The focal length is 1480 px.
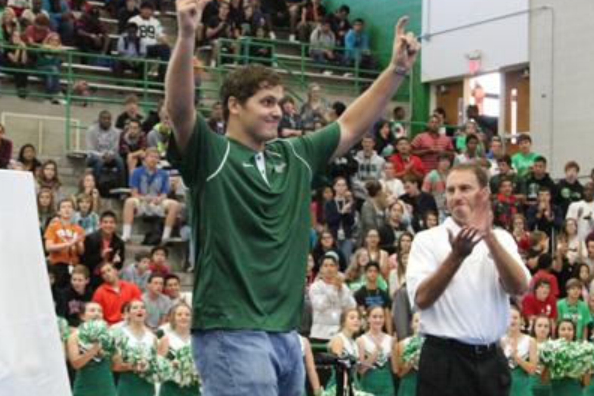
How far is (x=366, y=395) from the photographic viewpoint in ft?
45.7

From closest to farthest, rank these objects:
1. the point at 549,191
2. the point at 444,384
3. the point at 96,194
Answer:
1. the point at 444,384
2. the point at 96,194
3. the point at 549,191

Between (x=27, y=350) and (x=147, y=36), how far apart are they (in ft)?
64.4

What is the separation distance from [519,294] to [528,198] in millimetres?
15031

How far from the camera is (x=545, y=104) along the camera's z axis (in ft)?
87.6

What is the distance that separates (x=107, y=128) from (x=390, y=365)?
859cm

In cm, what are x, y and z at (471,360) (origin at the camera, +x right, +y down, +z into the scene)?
(85, 79, 718)

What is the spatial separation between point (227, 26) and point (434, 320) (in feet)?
68.1

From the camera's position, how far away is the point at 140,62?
84.5 ft

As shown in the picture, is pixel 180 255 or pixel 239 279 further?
pixel 180 255

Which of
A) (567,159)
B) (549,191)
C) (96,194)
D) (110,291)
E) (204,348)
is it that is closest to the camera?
(204,348)

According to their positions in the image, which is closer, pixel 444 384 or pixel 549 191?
pixel 444 384

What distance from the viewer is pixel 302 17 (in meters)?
29.8

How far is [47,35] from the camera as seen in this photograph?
80.8ft

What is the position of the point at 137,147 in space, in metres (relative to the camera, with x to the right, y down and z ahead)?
(-2.28, -0.72, 21.17)

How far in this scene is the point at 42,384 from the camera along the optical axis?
21.9ft

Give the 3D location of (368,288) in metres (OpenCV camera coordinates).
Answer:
(0.82, 1.04, 16.99)

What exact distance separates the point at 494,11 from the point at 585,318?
36.0 ft

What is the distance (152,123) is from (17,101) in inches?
111

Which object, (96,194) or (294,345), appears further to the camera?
(96,194)

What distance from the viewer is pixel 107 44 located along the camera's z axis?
25736 mm

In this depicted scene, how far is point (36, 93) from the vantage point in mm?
23776

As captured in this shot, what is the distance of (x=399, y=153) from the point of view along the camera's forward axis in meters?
23.6
